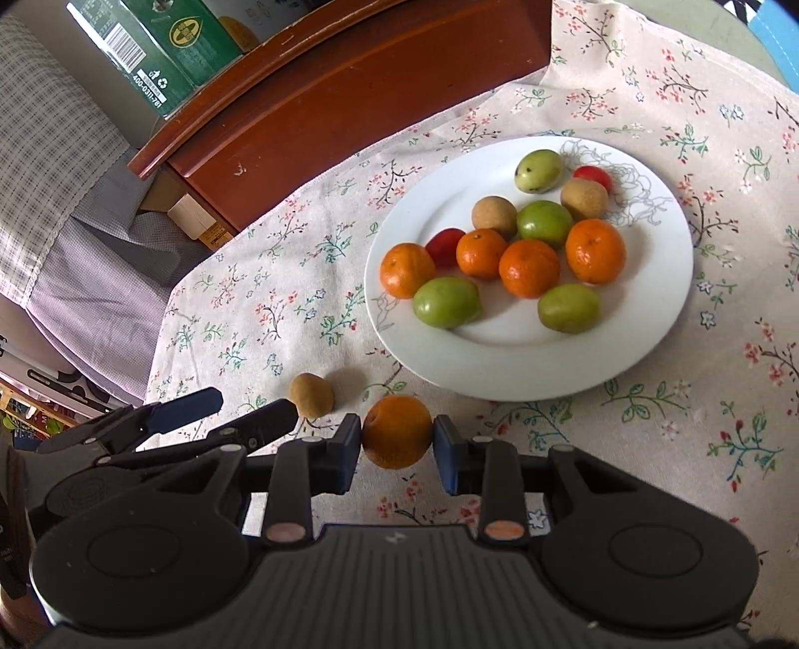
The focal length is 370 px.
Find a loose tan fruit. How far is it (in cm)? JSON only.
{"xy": [312, 395], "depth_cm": 21.5}
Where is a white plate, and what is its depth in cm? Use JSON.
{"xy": [664, 310], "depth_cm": 14.4}
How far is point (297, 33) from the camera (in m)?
0.227
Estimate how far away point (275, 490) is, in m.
0.070
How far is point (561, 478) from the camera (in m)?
0.072
